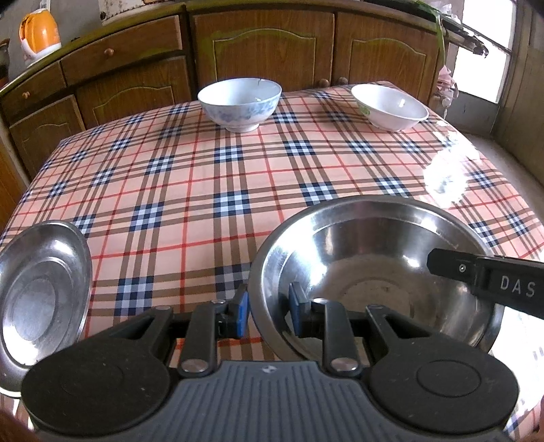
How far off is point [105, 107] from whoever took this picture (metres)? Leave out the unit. 0.579
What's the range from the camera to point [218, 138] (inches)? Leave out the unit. 14.8
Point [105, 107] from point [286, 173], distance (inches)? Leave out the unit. 25.9
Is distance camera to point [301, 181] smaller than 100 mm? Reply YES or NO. NO.
